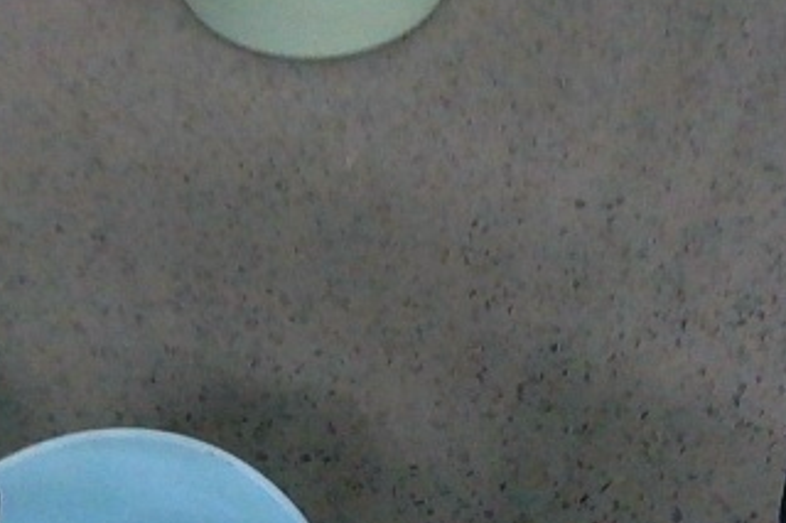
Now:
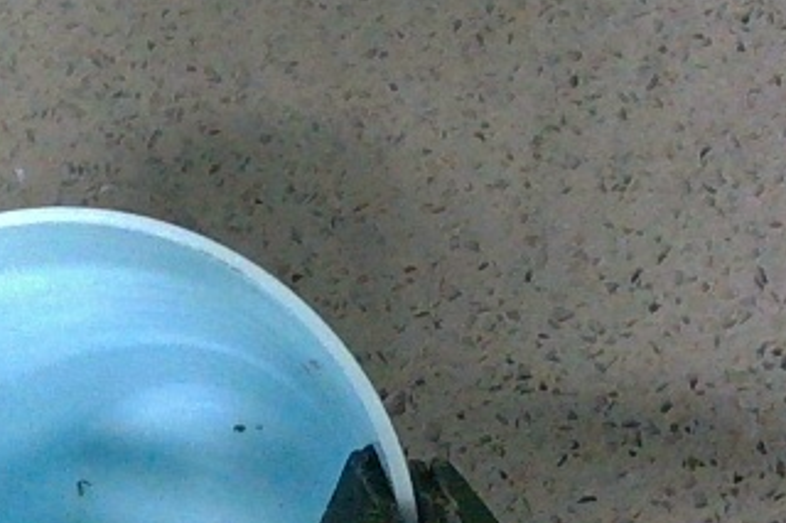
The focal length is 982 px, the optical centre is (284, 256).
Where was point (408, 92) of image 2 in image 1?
[429, 335]
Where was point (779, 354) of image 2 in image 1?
out of view
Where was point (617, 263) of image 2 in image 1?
[571, 487]
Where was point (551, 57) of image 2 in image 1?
[539, 329]
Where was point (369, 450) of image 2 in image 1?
on the gripper
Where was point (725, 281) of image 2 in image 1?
[650, 513]
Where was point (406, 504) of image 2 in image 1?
on the gripper
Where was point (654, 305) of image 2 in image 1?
out of view
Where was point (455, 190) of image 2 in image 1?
[455, 413]
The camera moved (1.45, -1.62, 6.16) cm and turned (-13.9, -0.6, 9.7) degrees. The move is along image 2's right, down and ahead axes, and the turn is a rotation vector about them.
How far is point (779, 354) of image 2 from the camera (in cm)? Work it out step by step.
In image 1: out of view, so can't triangulate
Depth by eye: about 17.3 cm
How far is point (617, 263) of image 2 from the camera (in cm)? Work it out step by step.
In image 1: (571, 487)
Lens distortion: small
Without the rotation = (571, 487) rotated by (13.9, 0.6, -9.7) degrees = (590, 195)
Parallax in y = 195 - 263 = -68 px
Pixels from centre = 195 - 256 = -61 px
Depth = (focal length * move down - pixels from centre * move ahead) / parallax = (982 * (-1.62) - (-61) * 6.16) / (-68) = (-1590.84 - (-375.76)) / (-68) = -1215.08 / (-68) = 17.9 cm
